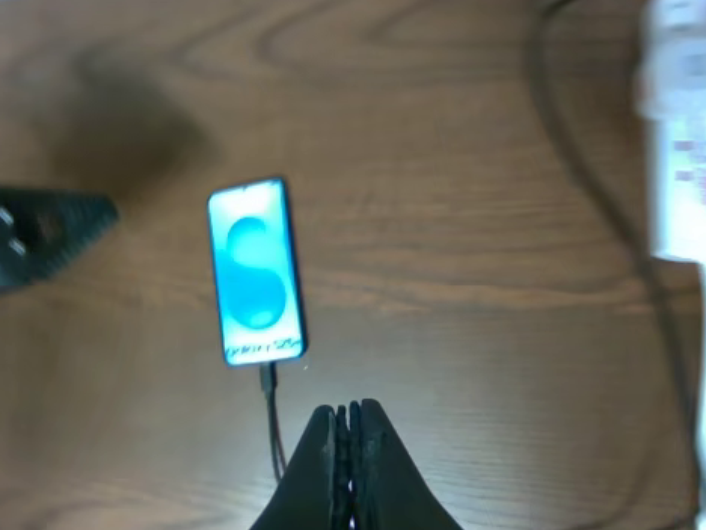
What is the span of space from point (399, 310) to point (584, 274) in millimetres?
148

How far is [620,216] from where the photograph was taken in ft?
1.277

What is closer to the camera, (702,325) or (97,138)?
(702,325)

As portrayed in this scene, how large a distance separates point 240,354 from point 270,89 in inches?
9.61

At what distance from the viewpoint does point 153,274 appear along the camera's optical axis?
45.7cm

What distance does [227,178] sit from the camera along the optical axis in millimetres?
453

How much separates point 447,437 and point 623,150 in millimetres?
267

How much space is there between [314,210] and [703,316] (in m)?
0.313

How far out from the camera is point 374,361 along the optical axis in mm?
412

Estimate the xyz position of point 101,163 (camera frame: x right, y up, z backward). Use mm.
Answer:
(-253, 102, -480)

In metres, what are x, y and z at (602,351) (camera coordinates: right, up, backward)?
(0.191, -0.066, -0.382)

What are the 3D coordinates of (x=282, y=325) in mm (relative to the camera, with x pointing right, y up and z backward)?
(-61, -52, -420)

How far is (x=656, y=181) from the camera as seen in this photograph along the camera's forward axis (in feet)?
1.233

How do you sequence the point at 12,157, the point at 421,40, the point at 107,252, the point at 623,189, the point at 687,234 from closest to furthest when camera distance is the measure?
the point at 687,234 < the point at 623,189 < the point at 421,40 < the point at 107,252 < the point at 12,157

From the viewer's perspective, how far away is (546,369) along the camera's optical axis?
38.7 cm

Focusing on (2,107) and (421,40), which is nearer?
(421,40)

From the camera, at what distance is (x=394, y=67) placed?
0.435m

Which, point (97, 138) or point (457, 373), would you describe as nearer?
point (457, 373)

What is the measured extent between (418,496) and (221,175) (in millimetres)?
429

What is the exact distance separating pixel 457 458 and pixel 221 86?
1.290 feet

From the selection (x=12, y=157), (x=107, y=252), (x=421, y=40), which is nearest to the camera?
(x=421, y=40)

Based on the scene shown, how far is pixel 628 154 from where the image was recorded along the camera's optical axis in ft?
1.290

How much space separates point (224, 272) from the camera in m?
0.437
